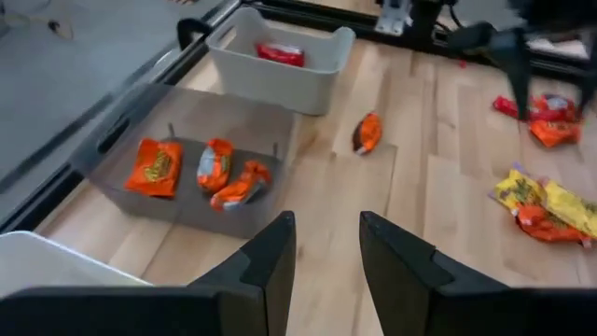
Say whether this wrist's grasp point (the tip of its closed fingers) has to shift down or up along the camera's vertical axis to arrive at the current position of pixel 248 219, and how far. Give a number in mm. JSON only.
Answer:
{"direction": "down", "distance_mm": 28}

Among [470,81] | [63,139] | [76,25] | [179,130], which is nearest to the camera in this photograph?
[179,130]

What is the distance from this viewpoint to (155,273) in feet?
0.98

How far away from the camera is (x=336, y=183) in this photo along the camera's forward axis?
0.38 m

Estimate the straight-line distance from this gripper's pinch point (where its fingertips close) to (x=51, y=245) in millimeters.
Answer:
235

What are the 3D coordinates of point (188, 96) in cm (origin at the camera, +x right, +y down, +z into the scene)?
(-13.2, -8.7, 35.4)

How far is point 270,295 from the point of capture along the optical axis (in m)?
0.06

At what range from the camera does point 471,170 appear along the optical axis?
1.333 feet

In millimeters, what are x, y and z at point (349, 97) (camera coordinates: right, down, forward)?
(78, -119, 489)

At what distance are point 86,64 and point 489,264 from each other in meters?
2.39

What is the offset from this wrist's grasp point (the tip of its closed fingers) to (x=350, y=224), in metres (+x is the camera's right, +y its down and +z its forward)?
(0.046, 0.042, 0.235)

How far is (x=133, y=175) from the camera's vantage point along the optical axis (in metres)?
0.34

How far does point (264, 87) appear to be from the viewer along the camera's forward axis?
0.43m

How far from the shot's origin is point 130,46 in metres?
2.10

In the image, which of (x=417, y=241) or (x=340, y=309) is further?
(x=340, y=309)

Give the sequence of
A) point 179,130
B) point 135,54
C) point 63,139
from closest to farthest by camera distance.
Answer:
point 179,130 < point 63,139 < point 135,54

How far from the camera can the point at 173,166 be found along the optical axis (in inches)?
14.24

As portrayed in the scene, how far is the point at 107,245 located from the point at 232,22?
0.36 meters

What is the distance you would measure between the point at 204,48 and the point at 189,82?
8.7 cm

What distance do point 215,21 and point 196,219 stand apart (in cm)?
43.8

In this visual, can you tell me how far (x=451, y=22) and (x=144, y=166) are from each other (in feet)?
1.98

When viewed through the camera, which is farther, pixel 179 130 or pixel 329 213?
pixel 179 130

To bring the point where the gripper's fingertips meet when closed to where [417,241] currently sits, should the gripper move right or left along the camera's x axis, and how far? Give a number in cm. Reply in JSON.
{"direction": "right", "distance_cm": 2.1}

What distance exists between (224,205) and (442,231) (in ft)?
0.81

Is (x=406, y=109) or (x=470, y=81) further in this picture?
(x=470, y=81)

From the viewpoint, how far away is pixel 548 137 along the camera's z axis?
433 mm

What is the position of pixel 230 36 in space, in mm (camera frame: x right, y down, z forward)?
(-116, -221, 497)
